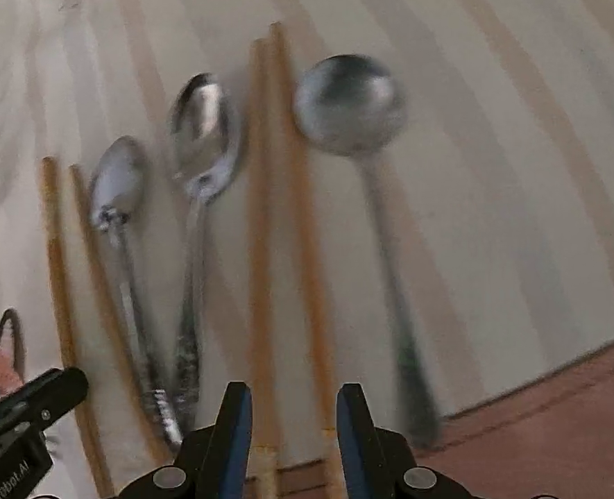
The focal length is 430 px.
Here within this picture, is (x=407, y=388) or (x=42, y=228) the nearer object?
(x=407, y=388)

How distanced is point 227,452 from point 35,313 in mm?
182

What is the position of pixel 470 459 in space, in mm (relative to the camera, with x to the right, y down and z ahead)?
(63, 79, 140)

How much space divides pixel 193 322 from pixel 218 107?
9.4 centimetres

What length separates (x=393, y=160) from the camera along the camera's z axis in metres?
0.163

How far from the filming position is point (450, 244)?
0.504 ft

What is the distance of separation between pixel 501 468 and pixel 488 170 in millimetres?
116

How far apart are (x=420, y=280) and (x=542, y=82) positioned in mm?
101

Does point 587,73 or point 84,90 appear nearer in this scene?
point 587,73

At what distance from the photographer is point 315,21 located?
180 mm

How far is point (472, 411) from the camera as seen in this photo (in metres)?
0.143

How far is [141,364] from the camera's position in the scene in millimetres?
178

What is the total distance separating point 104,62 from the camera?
21.2 centimetres

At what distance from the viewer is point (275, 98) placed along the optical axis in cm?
17.9

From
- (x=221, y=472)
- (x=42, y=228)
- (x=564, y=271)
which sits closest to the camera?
(x=221, y=472)

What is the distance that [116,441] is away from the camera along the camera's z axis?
7.06 inches

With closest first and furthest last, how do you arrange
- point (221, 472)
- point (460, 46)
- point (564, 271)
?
point (221, 472), point (564, 271), point (460, 46)

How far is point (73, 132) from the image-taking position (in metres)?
0.210

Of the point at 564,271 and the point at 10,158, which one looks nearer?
the point at 564,271

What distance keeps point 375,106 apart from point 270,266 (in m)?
0.076

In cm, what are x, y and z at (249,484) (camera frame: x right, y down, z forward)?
(-2.4, 9.9, 16.0)

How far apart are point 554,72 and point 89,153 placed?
0.230m

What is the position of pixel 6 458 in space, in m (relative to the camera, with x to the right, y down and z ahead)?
(-0.097, 0.065, 0.099)
